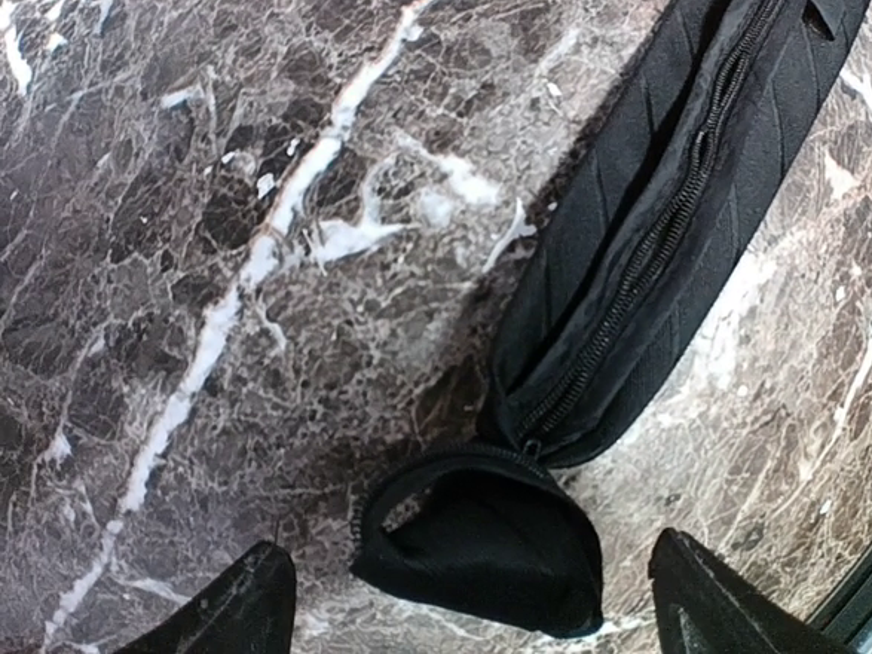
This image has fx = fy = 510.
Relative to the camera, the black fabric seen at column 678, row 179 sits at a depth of 11.7 cm.
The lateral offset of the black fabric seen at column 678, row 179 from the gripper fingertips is 5.1 cm right.
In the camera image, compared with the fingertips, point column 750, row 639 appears lower.
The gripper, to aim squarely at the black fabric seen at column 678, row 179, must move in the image up.
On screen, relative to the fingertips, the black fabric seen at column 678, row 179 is higher.
